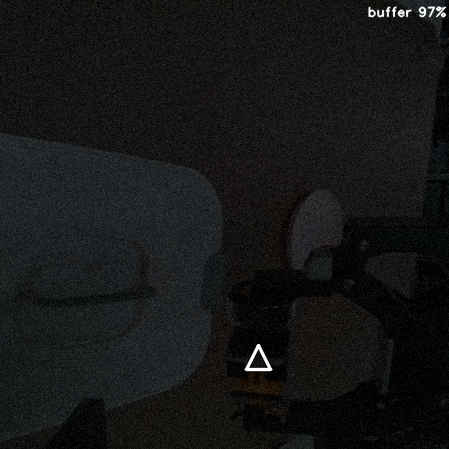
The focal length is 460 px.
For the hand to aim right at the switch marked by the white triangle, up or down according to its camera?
up
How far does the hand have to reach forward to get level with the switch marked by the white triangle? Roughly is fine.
roughly 4 cm
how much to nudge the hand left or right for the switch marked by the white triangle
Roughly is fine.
2 cm right
